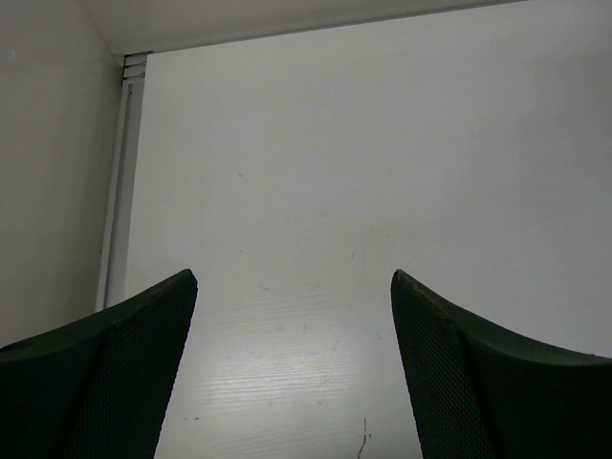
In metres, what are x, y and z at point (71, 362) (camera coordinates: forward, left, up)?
(0.070, 0.044, -0.024)

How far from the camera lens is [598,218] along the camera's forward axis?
1.521 ft

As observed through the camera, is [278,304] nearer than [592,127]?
Yes

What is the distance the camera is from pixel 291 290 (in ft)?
1.48

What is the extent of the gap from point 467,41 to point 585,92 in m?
0.19

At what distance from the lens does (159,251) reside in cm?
48.3

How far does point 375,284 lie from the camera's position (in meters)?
0.45

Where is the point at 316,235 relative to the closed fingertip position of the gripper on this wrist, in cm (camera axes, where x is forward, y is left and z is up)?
(32.9, -1.9, 1.3)

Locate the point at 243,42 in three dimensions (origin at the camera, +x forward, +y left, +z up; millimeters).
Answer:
(645, 108, 329)

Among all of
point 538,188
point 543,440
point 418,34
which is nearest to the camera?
point 543,440

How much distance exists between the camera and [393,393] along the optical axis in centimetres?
39.5

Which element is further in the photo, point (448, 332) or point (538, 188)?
point (538, 188)

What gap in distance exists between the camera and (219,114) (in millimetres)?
577

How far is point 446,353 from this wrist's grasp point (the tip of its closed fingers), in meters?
0.07

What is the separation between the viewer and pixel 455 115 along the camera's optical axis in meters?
0.55

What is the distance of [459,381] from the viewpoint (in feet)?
0.26

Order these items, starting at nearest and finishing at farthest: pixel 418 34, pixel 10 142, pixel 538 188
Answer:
pixel 10 142 < pixel 538 188 < pixel 418 34

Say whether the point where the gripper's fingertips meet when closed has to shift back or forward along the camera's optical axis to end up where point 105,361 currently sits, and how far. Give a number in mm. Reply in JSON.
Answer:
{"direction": "back", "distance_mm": 68}

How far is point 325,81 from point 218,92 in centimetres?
17.2

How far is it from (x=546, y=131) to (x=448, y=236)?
8.96 inches

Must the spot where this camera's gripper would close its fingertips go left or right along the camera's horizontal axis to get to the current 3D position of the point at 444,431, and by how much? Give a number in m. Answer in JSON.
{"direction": "right", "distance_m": 0.039}

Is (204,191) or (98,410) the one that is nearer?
(98,410)

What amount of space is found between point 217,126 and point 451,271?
38.9 centimetres

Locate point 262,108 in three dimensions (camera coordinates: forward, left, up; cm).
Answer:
(57.6, 6.7, 19.1)

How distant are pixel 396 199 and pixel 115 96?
1.641ft

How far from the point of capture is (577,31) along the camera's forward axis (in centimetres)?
60.5

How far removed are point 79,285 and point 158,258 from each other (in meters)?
0.11
